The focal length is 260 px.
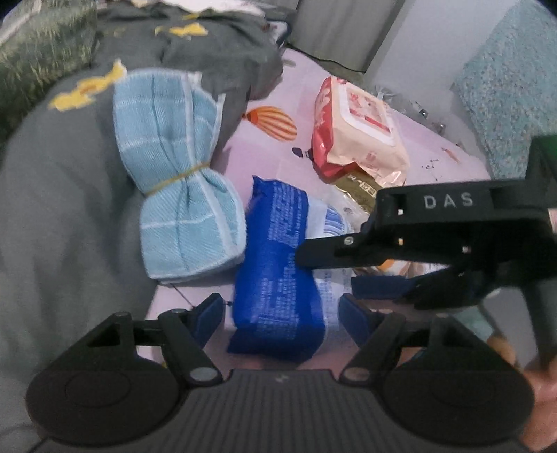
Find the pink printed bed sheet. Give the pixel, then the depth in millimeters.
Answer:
[279, 153], 257 millimeters

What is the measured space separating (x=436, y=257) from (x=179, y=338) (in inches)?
4.69

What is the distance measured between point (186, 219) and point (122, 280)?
0.05m

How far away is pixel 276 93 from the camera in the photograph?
1.016 feet

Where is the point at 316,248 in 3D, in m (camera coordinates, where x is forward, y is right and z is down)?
(0.147, 0.021, 0.006)

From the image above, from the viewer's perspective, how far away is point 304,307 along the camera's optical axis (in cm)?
14.4

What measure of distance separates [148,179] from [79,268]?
0.07 m

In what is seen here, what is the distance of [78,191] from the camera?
117 mm

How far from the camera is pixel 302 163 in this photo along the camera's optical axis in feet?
0.86

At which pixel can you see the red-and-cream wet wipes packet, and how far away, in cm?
[359, 129], 25.4 cm

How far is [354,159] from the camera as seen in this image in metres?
0.26

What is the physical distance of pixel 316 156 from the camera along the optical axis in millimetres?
262

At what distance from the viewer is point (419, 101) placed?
5.089 ft

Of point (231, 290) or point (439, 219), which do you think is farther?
point (231, 290)

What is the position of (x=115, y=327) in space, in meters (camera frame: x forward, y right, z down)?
(0.078, -0.062, 0.033)

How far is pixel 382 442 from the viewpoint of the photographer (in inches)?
1.41

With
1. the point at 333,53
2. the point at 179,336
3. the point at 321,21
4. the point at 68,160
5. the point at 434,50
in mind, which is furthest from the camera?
the point at 333,53

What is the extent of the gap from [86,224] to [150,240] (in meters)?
0.04

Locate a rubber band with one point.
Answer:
[168,183]

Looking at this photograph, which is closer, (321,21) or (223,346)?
(223,346)
